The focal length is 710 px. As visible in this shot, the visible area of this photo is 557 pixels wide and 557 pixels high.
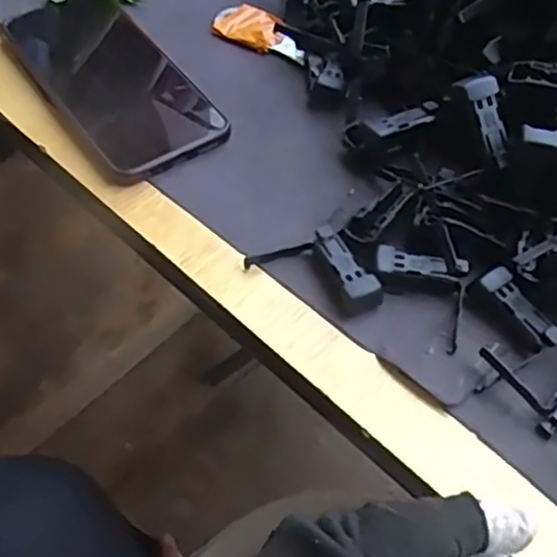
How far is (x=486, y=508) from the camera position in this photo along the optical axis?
10.38 inches

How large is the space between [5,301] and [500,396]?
461 millimetres

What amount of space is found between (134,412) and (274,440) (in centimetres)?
16.9

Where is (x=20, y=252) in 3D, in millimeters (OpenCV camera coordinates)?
(-223, -23, 615)

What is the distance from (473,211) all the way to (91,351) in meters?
0.536

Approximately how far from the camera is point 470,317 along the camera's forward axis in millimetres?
353

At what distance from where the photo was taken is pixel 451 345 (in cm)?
34.5

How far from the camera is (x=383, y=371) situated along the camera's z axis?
341 mm

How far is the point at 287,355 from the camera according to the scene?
342 millimetres

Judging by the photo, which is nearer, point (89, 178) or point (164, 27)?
point (89, 178)

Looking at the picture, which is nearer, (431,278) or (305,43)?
(431,278)

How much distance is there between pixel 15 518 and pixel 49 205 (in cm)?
32.0

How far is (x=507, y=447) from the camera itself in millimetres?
322

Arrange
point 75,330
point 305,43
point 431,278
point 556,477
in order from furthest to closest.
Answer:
point 75,330, point 305,43, point 431,278, point 556,477

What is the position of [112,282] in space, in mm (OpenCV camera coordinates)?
(-174, 4, 749)

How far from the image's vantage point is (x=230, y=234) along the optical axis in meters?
0.387

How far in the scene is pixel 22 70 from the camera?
45.3cm

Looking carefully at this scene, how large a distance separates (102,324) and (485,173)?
513 mm

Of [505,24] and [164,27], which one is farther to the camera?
[164,27]

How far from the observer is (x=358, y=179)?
0.409 meters

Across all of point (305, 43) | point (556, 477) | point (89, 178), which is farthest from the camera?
point (305, 43)

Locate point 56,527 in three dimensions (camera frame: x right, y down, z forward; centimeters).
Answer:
(-11.0, 12.4, 36.1)

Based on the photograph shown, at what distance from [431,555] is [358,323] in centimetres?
12.7
